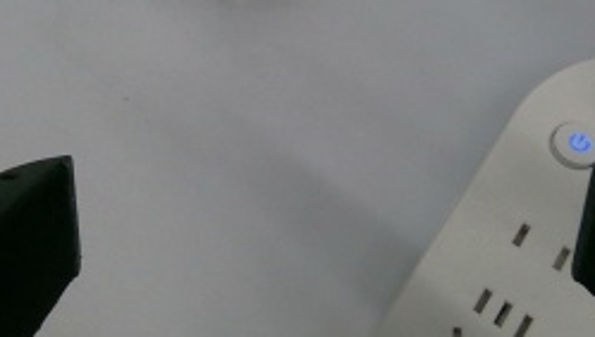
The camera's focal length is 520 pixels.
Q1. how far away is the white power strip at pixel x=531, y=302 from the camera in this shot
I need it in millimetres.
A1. 156mm.

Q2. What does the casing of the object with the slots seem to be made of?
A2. It seems to be made of plastic.

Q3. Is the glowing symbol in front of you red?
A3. No, it's blue.

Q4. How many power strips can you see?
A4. Just one.

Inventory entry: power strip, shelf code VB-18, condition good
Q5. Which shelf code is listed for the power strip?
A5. VB-18

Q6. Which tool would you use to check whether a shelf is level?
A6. A spirit level.

